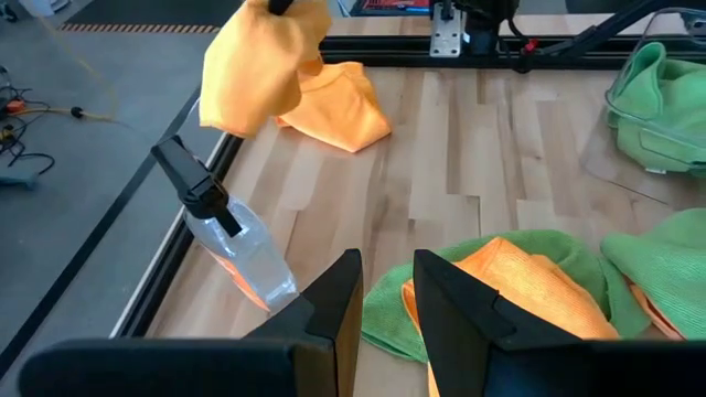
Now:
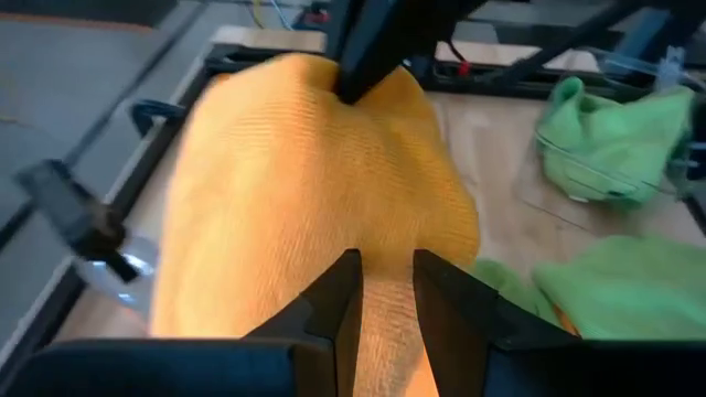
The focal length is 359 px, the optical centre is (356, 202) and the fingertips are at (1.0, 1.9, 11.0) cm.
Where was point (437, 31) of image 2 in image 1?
[500, 8]
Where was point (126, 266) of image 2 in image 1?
[233, 221]
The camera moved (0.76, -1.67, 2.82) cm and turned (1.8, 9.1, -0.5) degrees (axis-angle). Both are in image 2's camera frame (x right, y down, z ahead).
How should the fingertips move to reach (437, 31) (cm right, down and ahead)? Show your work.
Match in image 1: (500, 8)
Lens distortion: small
With the camera's turn undone = (500, 8) rotated by (-1.8, -9.1, 0.5) degrees = (437, 32)
Disparity in y = 32 - 31 = 1 px, too small to triangulate
Depth by eye ≈ 13.9 cm
Right of the camera = (x - centre x) · depth / focal length = (437 - 356) · 13.9 / 359 = 3.1 cm
Down from the camera = (y - centre y) · depth / focal length = (31 - 202) · 13.9 / 359 = -6.6 cm
Offset = (right, down, depth) - fingertips = (3.1, -6.6, 13.9) - (1.0, 1.9, 11.0) = (2.1, -8.5, 2.9) cm
Is that point where the fingertips would close? no
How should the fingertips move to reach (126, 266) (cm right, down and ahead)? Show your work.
Match in image 1: (233, 221)
Lens distortion: small
With the camera's turn undone = (233, 221) rotated by (-1.8, -9.1, 0.5) degrees = (164, 233)
Disparity in x = 164 - 126 = 38 px
Pixels from centre = 164 - 356 = -192 px
Depth = (focal length · move right - pixels from centre · move ahead) / disparity = (359 · 0.76 - (-192) · 2.82) / 38 = (272.84 - (-541.44)) / 38 = 814.28 / 38 = 21.4 cm
Right of the camera ≈ -13.9 cm
Down from the camera ≈ 3.9 cm
Offset = (right, down, depth) - fingertips = (-13.9, 3.9, 21.4) - (1.0, 1.9, 11.0) = (-14.9, 2.0, 10.4) cm
Is that point where the fingertips would close? no
